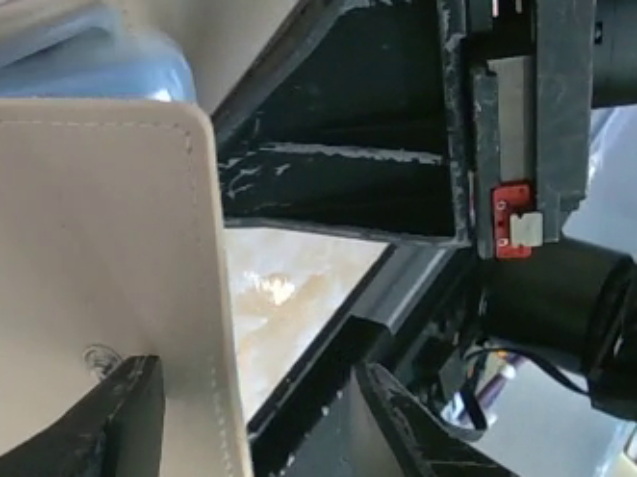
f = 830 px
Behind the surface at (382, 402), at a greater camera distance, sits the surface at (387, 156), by 77 mm.
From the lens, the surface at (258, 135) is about 200 mm away.
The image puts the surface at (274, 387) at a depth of 308 mm.
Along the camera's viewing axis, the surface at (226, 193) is 212 mm out.
